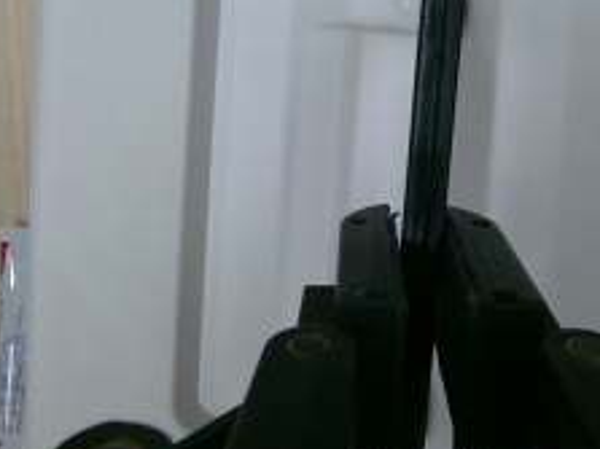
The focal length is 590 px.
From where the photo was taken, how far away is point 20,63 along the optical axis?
27.0cm

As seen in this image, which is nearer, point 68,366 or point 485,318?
point 485,318

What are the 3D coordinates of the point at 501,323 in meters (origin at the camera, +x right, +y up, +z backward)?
(0.025, -0.012, -0.070)

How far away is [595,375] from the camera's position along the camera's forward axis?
62 mm

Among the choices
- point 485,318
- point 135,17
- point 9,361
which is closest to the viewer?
point 485,318

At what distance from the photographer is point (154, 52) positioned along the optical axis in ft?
0.356

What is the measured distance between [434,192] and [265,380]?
0.038 m

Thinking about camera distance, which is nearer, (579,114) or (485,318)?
(485,318)

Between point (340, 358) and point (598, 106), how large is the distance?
0.284ft

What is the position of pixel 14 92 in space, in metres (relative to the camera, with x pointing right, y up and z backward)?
(-0.126, 0.059, -0.271)

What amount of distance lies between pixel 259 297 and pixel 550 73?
7.6 cm

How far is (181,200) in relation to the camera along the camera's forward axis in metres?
0.115

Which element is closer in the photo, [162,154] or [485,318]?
[485,318]

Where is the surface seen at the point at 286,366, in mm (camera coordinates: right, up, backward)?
(-1, -16, -66)

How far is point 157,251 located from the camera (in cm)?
11.6

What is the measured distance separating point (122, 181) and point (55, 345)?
0.033 meters

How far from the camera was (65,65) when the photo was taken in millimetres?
105

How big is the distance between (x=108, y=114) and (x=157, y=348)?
46 millimetres

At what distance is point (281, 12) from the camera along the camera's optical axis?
113mm

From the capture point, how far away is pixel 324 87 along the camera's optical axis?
4.69 inches

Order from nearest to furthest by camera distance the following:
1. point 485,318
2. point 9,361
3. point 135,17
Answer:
point 485,318, point 135,17, point 9,361

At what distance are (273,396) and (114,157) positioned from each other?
0.065 meters

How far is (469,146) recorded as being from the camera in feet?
0.388
